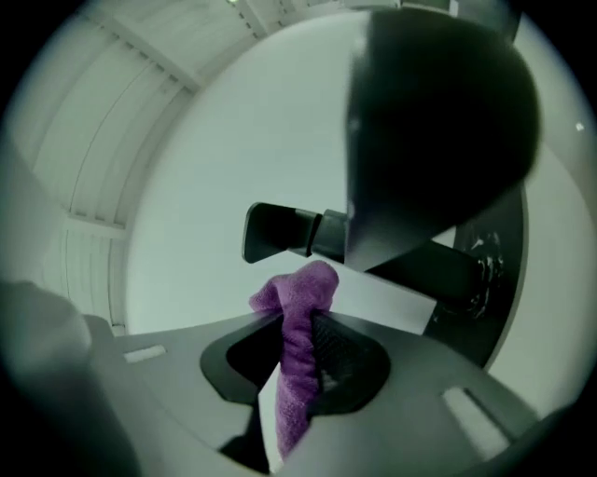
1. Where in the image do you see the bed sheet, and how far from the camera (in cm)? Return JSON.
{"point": null, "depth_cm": null}
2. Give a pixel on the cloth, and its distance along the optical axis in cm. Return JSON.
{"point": [301, 313], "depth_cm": 10}
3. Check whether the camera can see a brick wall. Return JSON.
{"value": false}
